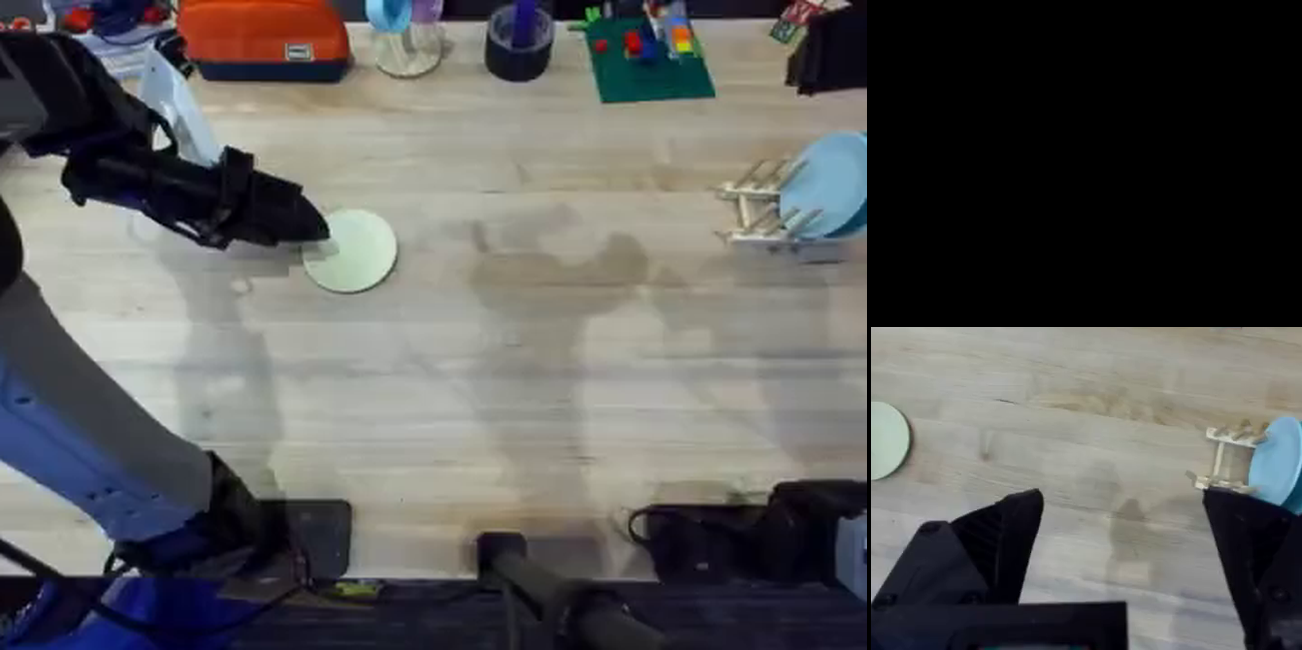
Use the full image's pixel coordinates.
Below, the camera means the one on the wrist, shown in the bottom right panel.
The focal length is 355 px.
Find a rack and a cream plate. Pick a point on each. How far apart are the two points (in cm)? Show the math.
Rack: pixel (1225, 461), depth ≈ 48.2 cm
Cream plate: pixel (873, 442), depth ≈ 51.2 cm
Difference across the image ≈ 50.1 cm
Depth difference = 51.2 - 48.2 = 3.0 cm
Total distance = √(difference across the image² + depth difference²) = √(50.1² + 3.0²) = 50.2 cm
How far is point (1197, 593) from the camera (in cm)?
46.4
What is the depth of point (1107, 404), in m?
0.503
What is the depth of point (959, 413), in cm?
51.4
